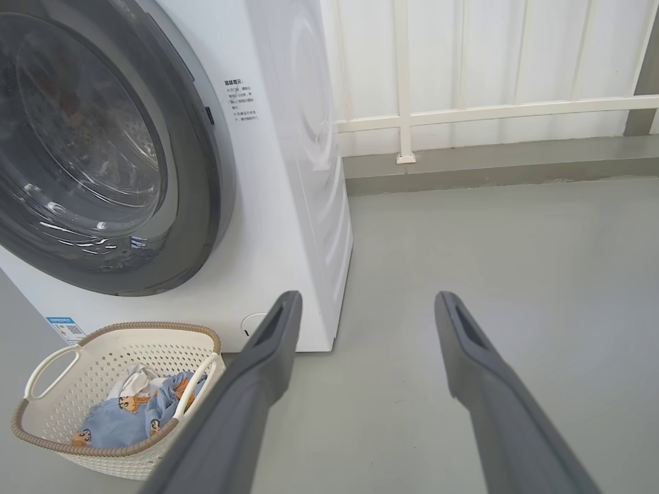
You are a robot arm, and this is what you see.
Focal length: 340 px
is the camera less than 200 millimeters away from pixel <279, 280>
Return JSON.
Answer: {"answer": false}
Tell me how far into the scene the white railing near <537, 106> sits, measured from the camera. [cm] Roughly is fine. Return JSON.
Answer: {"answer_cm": 105}
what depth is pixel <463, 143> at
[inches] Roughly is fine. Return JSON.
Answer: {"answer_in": 51}
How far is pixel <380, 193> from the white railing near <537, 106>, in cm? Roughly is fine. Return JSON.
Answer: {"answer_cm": 59}
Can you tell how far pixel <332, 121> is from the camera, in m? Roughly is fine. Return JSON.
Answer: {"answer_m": 0.73}
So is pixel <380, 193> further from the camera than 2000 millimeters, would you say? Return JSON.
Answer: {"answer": false}
